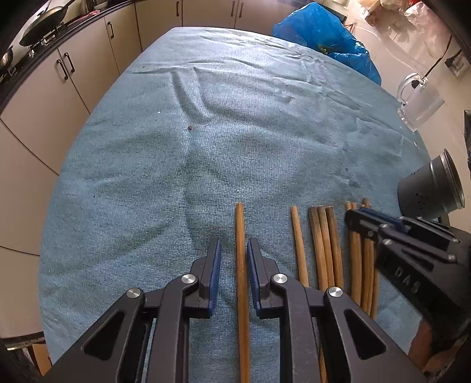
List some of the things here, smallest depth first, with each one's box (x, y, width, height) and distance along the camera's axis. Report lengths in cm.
1. wooden chopstick: [236, 203, 14, 180], 10.6 cm
2. wooden chopstick: [291, 206, 18, 81], 12.5 cm
3. wooden chopstick: [308, 207, 20, 176], 13.7 cm
4. wooden chopstick: [346, 202, 16, 104], 13.9 cm
5. wooden chopstick: [326, 206, 18, 83], 14.1 cm
6. wooden chopstick: [317, 206, 18, 81], 14.5 cm

